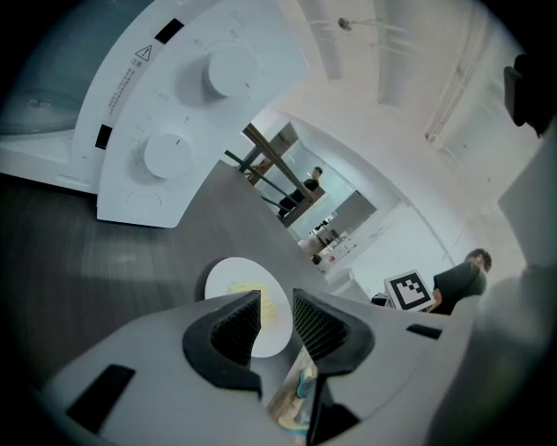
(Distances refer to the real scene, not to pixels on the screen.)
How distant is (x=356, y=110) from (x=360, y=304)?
3.667 metres

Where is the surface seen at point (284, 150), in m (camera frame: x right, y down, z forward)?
(0.221, -2.768, 4.731)

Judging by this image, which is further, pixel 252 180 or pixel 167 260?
pixel 252 180

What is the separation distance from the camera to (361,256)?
202.6 centimetres

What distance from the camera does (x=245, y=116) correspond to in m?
0.111

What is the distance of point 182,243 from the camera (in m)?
0.174

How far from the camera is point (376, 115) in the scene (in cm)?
198.5

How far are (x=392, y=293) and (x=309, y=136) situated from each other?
4.711m

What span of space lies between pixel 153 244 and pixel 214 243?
105 millimetres

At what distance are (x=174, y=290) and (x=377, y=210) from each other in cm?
446.7

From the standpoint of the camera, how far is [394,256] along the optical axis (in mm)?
1789

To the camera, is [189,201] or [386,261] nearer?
[189,201]

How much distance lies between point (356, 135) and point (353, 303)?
3.173 metres

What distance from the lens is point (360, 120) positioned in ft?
7.038

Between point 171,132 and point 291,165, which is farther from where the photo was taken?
point 291,165

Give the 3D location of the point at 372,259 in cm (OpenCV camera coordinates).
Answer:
(157.4, 60.8, 193.8)

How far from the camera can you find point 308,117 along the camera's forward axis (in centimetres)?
270.1

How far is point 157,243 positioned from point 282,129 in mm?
4781

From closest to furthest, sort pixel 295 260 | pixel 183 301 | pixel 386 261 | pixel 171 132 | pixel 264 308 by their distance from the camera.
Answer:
pixel 171 132 → pixel 183 301 → pixel 264 308 → pixel 295 260 → pixel 386 261

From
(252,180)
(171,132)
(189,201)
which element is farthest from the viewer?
(252,180)

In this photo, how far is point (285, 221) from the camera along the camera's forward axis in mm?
2519

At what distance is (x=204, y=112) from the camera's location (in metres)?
0.085

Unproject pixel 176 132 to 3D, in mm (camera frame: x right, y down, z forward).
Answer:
(-82, -74, 81)
